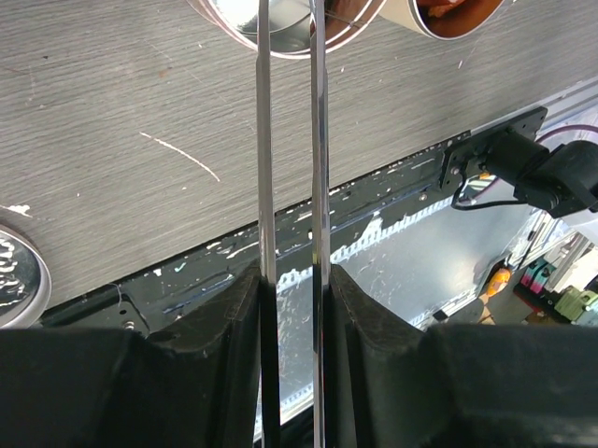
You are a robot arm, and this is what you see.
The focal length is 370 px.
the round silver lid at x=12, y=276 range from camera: 27.2 centimeters
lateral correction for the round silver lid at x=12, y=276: left
